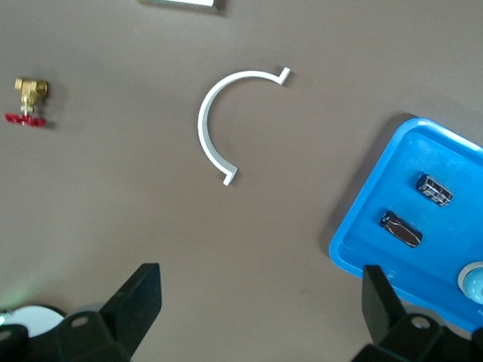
Suppose the dark brown cylindrical capacitor seen at (391, 222) is centered in the frame; which way should the camera turn to center the white curved bracket seen at (229, 169) instead, left or right?
[A] right [B] left

B

If a tracker's offset is estimated x minus true x (rightward positive), and it put the estimate on the dark brown cylindrical capacitor seen at (391, 222) when the truth was the white curved bracket seen at (229, 169), is the offset positive or negative?
[A] positive [B] negative

A

